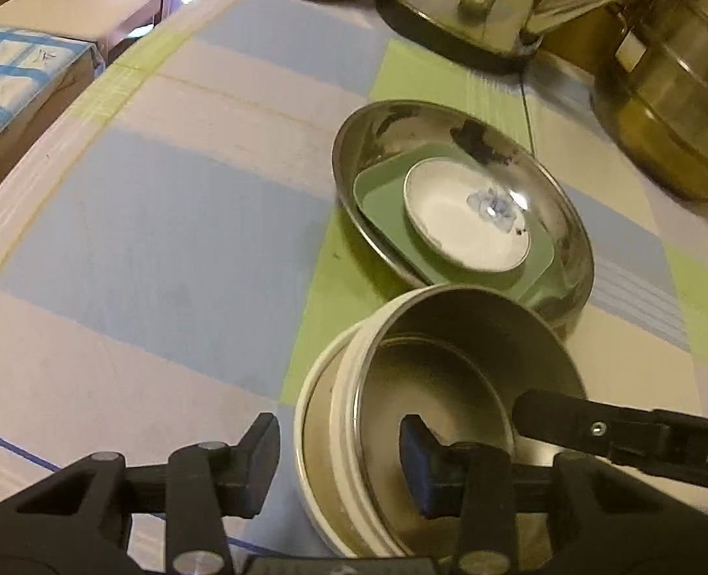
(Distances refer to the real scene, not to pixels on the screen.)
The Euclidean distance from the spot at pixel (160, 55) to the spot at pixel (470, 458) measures 41 centimeters.
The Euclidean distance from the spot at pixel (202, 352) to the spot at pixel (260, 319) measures 4 centimeters.
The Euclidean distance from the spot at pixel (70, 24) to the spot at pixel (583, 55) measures 108 centimeters.
